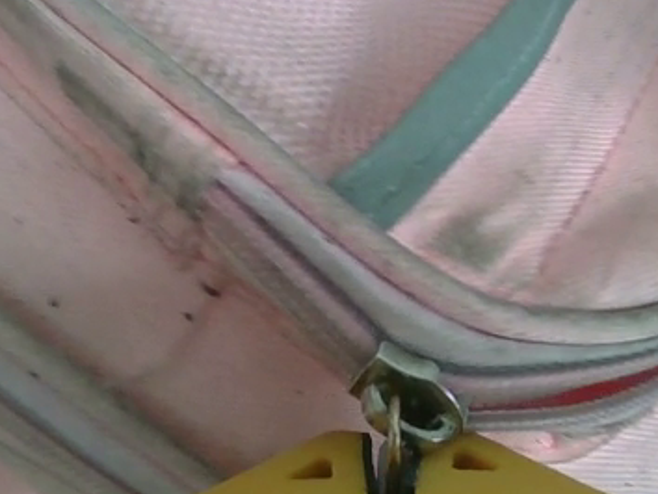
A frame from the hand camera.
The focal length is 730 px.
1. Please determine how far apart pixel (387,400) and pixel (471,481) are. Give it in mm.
16
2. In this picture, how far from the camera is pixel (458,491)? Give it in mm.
74
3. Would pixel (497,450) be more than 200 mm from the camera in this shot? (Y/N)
N
